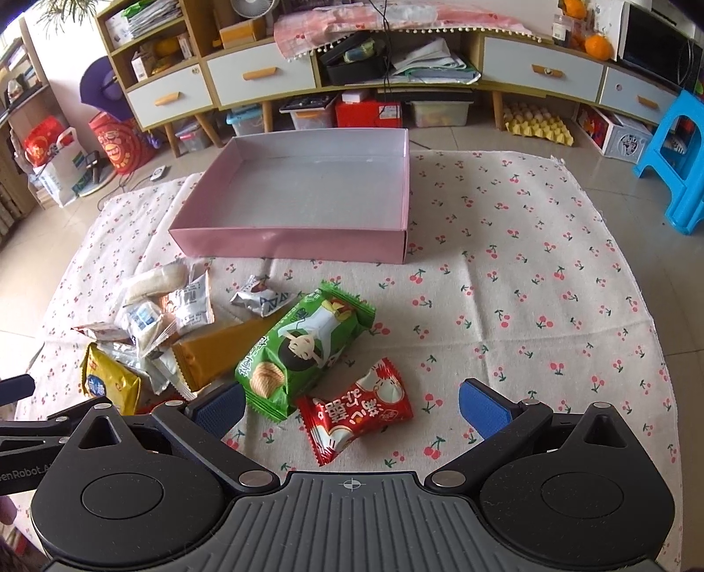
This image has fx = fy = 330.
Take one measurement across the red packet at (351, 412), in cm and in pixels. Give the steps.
Actual size ≈ 7.7 cm
Endpoints: (308, 433), (404, 388)
Apparent size = √((404 - 308)² + (433 - 388)²) = 106 px
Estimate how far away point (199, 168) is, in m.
1.10
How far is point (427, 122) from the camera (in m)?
1.04
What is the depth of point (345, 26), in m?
0.74
